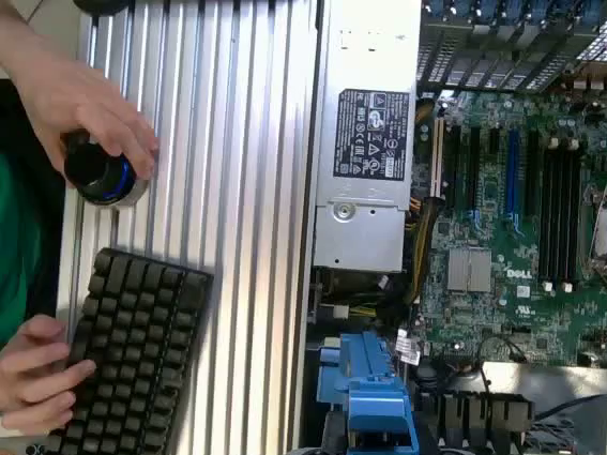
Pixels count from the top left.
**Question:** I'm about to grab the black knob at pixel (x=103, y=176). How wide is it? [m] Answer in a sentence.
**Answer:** The real width of the black knob at pixel (x=103, y=176) is roughly 0.050 m.

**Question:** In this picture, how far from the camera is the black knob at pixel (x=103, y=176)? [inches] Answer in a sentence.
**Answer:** Relative to the camera, the black knob at pixel (x=103, y=176) sits at a depth of 16.6 in.

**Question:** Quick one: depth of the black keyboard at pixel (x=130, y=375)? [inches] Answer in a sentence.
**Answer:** From the lens, the black keyboard at pixel (x=130, y=375) is about 16.7 in away.

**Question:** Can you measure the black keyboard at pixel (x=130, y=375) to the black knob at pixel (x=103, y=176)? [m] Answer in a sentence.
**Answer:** The distance separating the black keyboard at pixel (x=130, y=375) and the black knob at pixel (x=103, y=176) is roughly 0.203 m.

